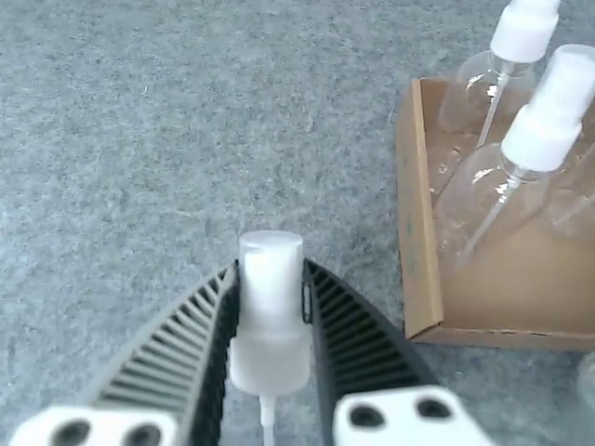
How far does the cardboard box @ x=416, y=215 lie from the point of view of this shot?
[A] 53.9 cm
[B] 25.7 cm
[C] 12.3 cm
[B] 25.7 cm
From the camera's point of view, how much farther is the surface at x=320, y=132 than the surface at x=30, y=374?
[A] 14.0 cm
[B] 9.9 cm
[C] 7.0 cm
[B] 9.9 cm
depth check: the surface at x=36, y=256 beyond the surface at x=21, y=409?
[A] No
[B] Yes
[B] Yes
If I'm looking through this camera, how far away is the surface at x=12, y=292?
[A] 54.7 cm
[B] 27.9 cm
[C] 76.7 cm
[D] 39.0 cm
[B] 27.9 cm
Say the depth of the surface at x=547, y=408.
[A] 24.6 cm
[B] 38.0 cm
[A] 24.6 cm
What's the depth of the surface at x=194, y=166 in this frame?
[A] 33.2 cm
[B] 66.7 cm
[A] 33.2 cm
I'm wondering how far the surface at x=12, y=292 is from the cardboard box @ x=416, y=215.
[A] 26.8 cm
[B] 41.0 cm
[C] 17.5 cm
[A] 26.8 cm
